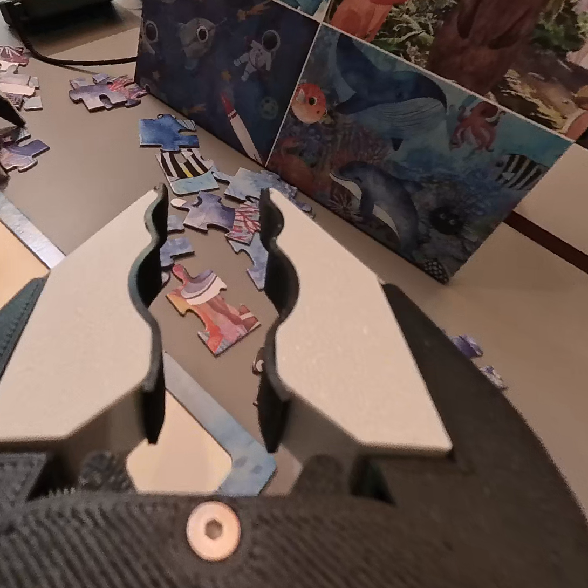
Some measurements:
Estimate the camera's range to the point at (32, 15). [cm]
32.5 cm
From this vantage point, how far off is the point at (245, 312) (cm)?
25.6 cm
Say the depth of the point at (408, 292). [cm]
30.0 cm
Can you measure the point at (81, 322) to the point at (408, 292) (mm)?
248 mm
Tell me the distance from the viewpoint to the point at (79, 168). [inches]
11.0 in
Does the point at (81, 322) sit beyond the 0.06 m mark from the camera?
Yes
